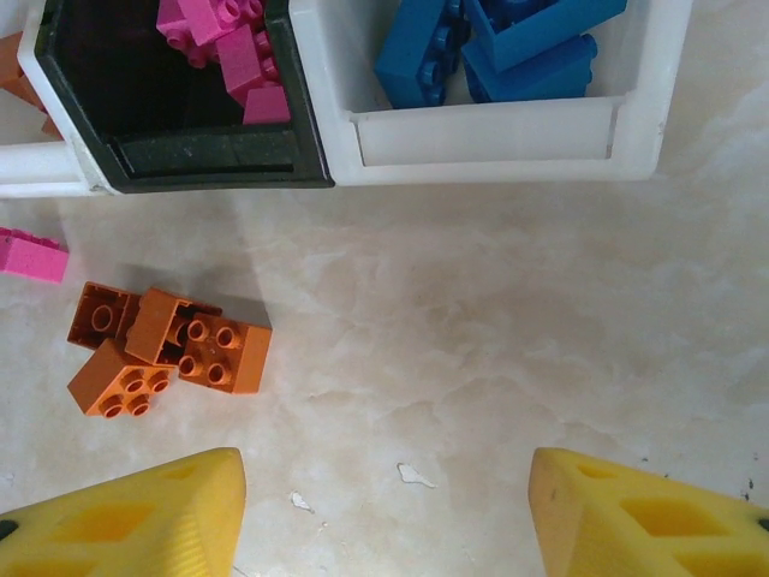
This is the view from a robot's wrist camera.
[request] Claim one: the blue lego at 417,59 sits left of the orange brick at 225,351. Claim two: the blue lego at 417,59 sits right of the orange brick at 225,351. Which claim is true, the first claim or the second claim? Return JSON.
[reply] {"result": "the second claim"}
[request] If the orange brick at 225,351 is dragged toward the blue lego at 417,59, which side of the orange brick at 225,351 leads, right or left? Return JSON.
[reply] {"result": "right"}
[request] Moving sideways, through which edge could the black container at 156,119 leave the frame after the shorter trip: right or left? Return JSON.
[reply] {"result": "left"}
